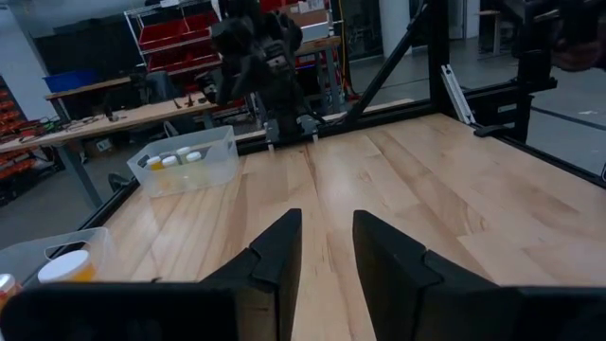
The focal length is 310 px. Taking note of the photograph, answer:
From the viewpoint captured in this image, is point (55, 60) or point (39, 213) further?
point (55, 60)

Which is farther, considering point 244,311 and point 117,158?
point 117,158

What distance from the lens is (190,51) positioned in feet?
11.331

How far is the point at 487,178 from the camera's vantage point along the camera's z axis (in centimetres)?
43.5

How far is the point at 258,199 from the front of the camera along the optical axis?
1.683 feet

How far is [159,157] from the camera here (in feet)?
2.089

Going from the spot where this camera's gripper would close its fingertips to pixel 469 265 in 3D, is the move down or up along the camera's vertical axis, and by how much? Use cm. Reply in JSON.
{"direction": "down", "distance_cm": 7.2}

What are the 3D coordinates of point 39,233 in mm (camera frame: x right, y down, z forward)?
(-2143, 483, 2440)

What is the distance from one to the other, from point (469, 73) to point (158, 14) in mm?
3714

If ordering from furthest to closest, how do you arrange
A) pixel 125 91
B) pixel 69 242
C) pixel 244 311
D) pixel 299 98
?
pixel 125 91, pixel 299 98, pixel 69 242, pixel 244 311

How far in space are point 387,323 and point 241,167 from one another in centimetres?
60.7

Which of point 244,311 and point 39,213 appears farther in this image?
point 39,213

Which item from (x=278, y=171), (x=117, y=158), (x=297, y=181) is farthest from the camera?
(x=117, y=158)

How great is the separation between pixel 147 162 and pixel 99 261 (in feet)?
1.115

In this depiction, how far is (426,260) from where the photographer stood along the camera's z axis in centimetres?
6.8

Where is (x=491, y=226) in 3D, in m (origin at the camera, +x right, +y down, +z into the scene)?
(0.211, 0.060, 0.345)

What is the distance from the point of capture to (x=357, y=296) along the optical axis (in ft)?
0.962

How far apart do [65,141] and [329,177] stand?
231.3 centimetres

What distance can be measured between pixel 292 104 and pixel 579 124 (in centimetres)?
255.4

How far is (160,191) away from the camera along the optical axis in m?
0.602

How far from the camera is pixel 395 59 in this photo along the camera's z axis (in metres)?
0.700

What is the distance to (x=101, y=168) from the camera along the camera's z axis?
3367 millimetres

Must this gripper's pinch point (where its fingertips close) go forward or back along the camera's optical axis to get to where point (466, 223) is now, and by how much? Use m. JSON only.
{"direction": "forward", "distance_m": 0.248}

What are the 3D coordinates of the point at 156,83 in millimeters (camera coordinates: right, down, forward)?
(-1392, -839, 2851)

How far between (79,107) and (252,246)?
4.365 meters

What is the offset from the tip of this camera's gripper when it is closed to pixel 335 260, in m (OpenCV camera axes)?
(0.024, 0.079, 0.233)

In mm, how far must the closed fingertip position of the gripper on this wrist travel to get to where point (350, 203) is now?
344
